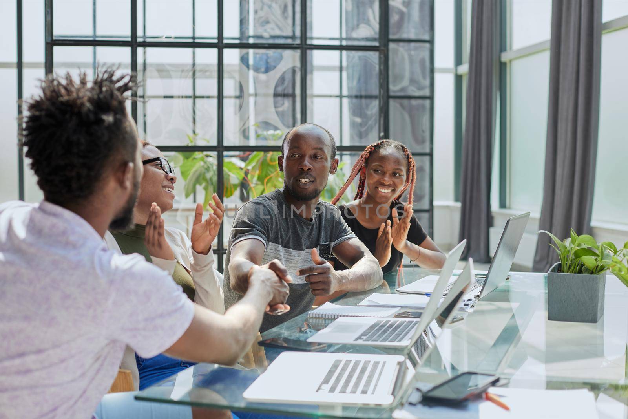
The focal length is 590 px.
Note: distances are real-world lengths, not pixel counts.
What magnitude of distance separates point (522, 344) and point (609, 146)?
3928 mm

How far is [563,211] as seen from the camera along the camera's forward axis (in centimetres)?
484

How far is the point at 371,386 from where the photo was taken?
3.45ft

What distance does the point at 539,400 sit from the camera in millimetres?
1040

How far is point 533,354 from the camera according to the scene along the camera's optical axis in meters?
1.31

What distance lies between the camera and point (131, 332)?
86 centimetres

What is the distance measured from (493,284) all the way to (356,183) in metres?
2.21

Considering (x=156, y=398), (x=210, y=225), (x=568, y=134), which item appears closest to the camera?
(x=156, y=398)

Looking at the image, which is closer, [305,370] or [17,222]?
[17,222]

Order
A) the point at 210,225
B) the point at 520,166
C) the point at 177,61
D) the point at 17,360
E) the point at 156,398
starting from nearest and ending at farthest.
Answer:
the point at 17,360
the point at 156,398
the point at 210,225
the point at 177,61
the point at 520,166

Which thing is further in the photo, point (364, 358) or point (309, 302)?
point (309, 302)

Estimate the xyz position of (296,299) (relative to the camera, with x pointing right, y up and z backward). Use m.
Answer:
(-0.06, -0.31, -2.00)

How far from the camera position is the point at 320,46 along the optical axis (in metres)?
4.06

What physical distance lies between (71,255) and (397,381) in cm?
60

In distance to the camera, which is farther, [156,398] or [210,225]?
[210,225]

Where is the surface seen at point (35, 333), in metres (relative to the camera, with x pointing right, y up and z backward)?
(-0.39, -0.18, -0.84)

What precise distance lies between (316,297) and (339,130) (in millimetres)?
2294

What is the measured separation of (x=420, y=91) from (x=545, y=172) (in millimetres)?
1372

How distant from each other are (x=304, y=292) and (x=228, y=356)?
104 cm

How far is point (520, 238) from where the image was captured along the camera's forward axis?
215 cm

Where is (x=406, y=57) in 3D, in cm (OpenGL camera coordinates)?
(74, 123, -475)

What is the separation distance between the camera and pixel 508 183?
21.1 feet

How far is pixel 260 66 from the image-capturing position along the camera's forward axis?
13.2ft
